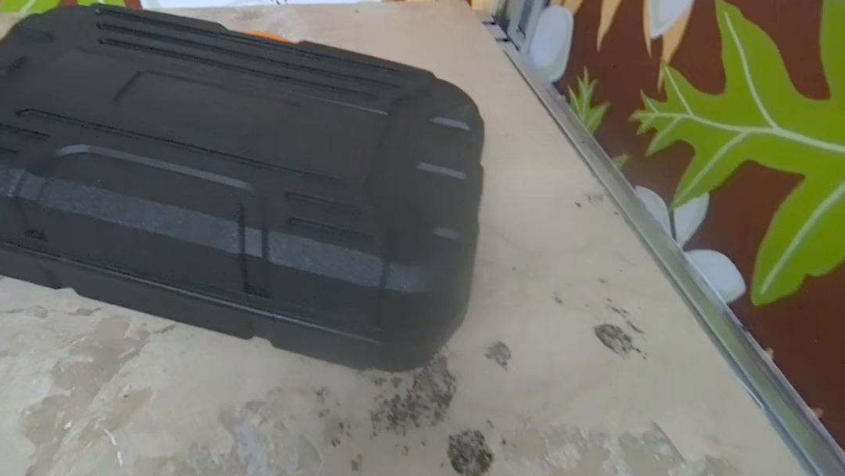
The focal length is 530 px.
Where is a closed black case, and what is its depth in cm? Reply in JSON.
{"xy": [184, 181], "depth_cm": 20.1}
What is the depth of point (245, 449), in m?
0.206
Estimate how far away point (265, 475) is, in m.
0.201
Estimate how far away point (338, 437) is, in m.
0.212
